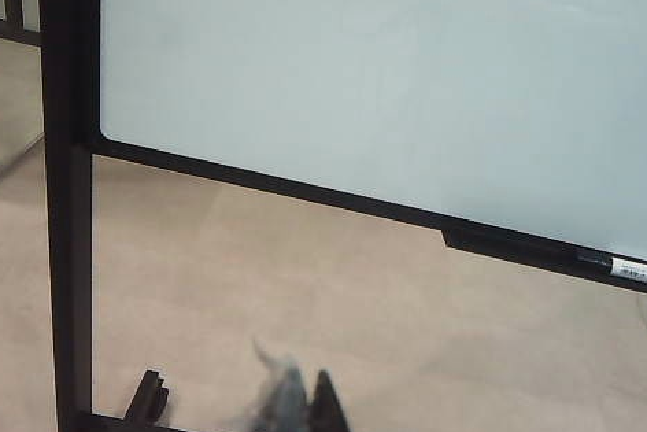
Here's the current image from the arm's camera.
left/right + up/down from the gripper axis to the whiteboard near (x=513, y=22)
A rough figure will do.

108 millimetres right, 56 millimetres down.

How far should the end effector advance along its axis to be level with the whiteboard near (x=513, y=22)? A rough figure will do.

355 millimetres.

